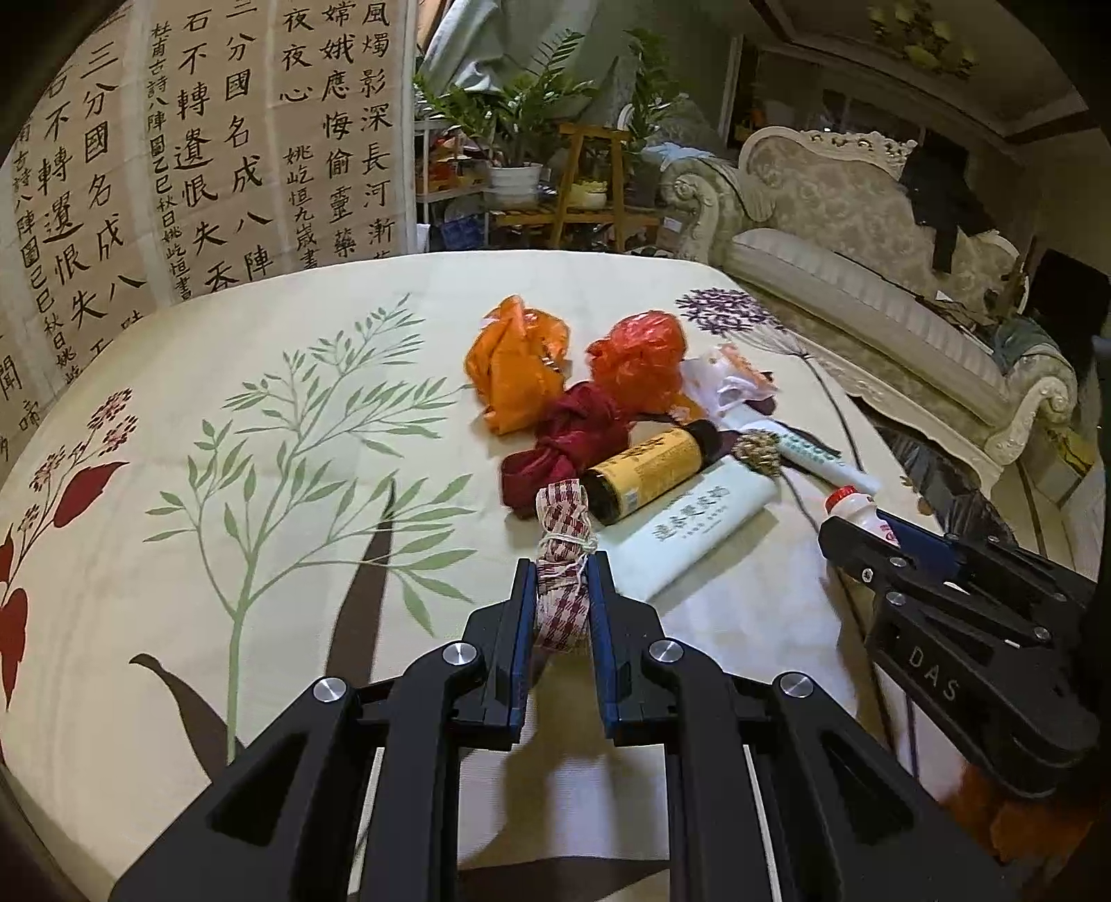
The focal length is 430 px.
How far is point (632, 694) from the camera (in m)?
0.07
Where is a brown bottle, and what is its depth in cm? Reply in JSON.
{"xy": [646, 472], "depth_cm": 16.7}
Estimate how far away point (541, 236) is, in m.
1.20
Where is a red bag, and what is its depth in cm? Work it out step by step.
Position in the image: (636, 354)
Opposite edges: (627, 318), (655, 413)
Size in the image = √((655 - 627)² + (413 - 318)²) = 99 px
Real size ≈ 5.1 cm
Distance from the camera = focal length × real size / size in the image = 430 × 5.1 / 99 = 22.2 cm
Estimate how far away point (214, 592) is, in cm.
12.8
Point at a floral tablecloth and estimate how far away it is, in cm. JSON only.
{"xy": [209, 590], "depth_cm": 12.7}
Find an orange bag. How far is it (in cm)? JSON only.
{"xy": [514, 361], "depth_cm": 18.8}
